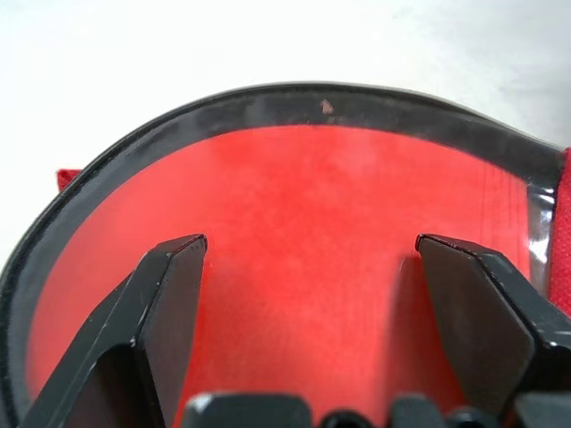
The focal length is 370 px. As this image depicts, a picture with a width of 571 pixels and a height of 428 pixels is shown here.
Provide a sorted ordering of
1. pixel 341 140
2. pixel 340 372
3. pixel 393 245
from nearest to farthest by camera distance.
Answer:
pixel 340 372 → pixel 393 245 → pixel 341 140

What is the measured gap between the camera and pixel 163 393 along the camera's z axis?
0.07 m

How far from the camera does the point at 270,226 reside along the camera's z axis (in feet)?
0.40

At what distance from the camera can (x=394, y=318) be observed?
0.10 metres

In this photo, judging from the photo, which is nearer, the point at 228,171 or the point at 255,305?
the point at 255,305

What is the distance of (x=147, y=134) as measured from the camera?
142 millimetres

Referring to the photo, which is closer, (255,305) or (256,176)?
(255,305)

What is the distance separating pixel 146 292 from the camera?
0.07 metres

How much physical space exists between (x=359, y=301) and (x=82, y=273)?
0.08 metres

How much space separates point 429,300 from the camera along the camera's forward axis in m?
0.10

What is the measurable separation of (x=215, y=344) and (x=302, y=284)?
0.096ft

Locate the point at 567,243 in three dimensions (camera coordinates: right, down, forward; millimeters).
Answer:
(84, 9, 109)

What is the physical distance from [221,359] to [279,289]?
2.5 centimetres

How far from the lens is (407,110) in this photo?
14.6 centimetres

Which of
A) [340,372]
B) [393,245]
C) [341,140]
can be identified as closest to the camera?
[340,372]

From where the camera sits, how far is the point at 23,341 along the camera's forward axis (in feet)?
0.32

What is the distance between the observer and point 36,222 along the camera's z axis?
116mm

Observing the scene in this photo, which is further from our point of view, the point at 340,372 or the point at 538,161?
the point at 538,161

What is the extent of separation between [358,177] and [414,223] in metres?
0.03

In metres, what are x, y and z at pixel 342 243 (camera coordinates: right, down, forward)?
(0.018, 0.009, 0.115)

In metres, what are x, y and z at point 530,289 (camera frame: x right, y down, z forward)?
(0.045, 0.014, 0.067)

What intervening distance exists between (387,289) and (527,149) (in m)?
0.07

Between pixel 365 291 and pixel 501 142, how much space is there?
3.08 inches
